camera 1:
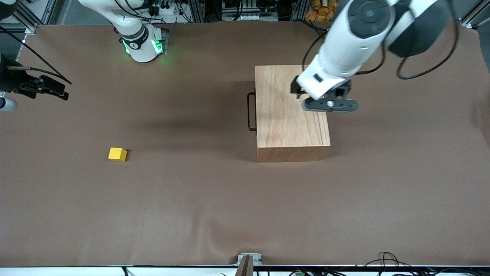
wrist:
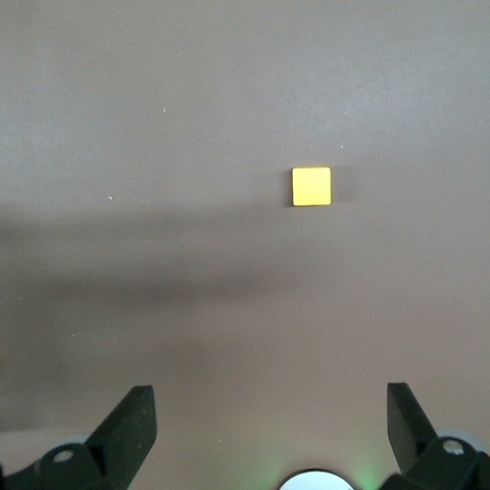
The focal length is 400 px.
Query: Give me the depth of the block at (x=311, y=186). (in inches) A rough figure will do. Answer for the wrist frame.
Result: I'd say 21 inches.
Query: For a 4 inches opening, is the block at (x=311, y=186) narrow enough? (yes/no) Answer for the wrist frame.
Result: Yes
